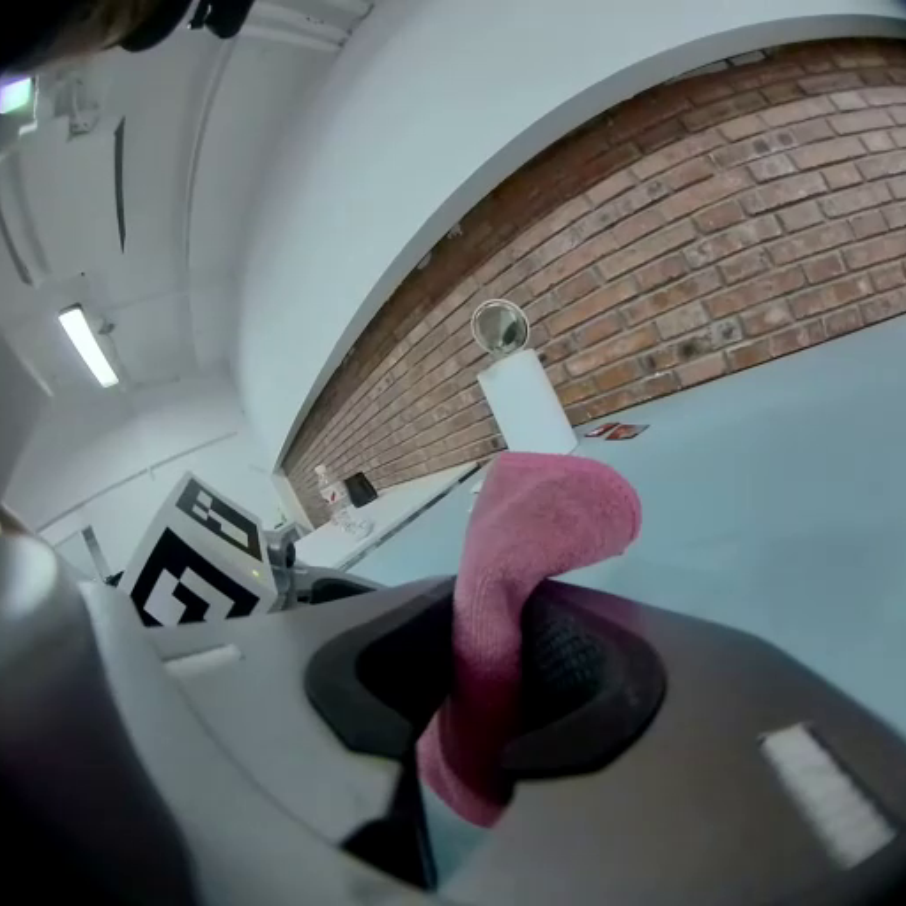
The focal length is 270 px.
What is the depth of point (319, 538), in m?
0.852
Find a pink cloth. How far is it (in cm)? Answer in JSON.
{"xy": [547, 517], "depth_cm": 9.3}
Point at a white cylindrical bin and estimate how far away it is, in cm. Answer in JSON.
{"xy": [519, 395], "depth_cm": 48.8}
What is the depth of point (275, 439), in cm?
211.4
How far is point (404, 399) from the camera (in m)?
1.052
